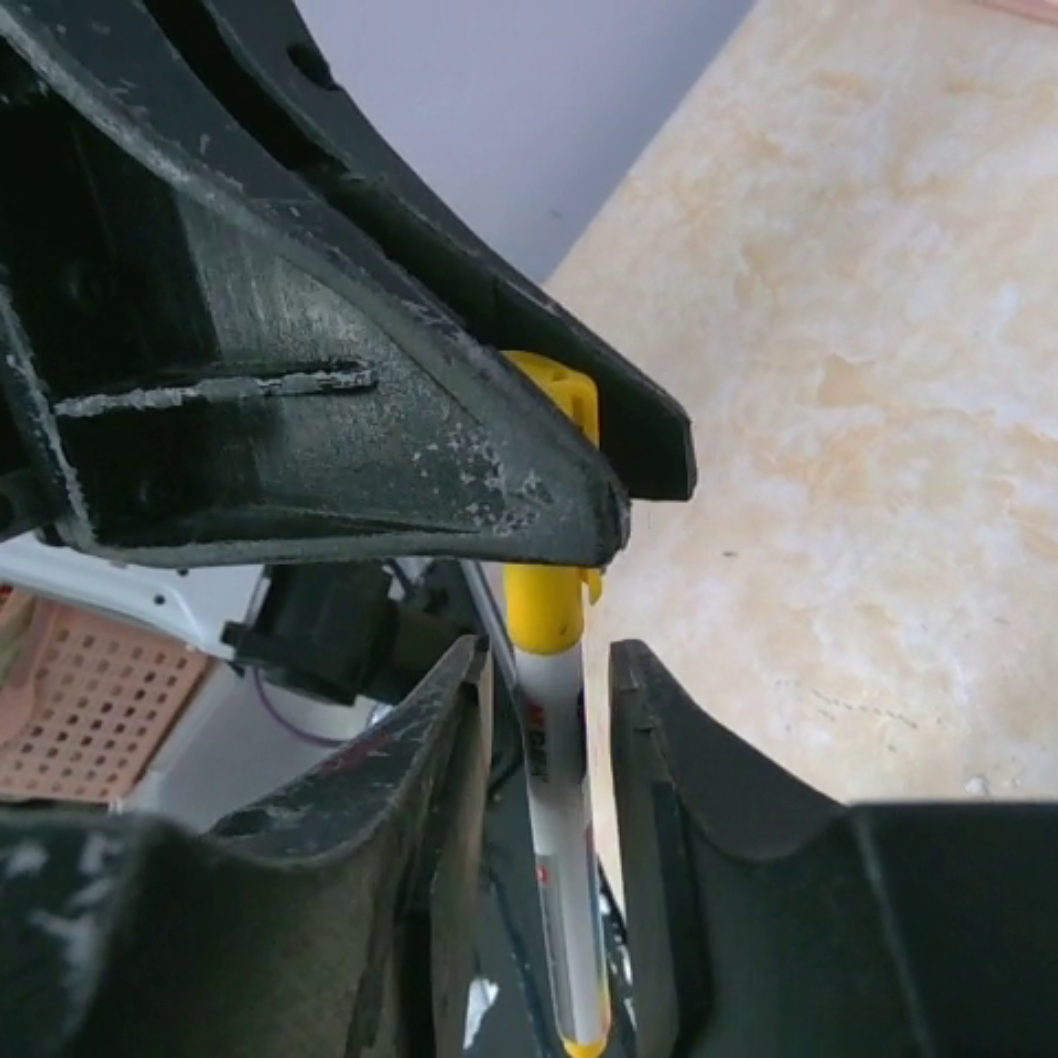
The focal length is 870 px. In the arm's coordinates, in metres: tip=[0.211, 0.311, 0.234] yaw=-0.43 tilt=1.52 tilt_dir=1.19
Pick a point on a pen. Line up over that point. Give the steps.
Pen: at (541, 594)
Spot straight below the gripper: (555, 653)
Gap right in the image: about 0.023 m
Gap up in the image: about -0.009 m (as if seen from straight overhead; perspective puts the point's pixel above the landing spot)
Image right, in the arm's axes = (cos(yaw), sin(yaw)) = (cos(-0.43), sin(-0.43)) = (0.909, -0.417)
Image up, in the arm's axes = (-sin(yaw), cos(yaw)) = (0.417, 0.909)
Move = gap right * image right + gap up * image up = 0.023 * (0.909, -0.417) + (-0.009) * (0.417, 0.909) = (0.017, -0.018) m
New position = tip + move = (0.211, 0.311) + (0.017, -0.018) = (0.228, 0.293) m
Length of the move = sqrt(0.017^2 + (-0.018)^2) = 0.025 m
Lined up before the move (within 0.02 m)? 0.025 >= 0.02, so no
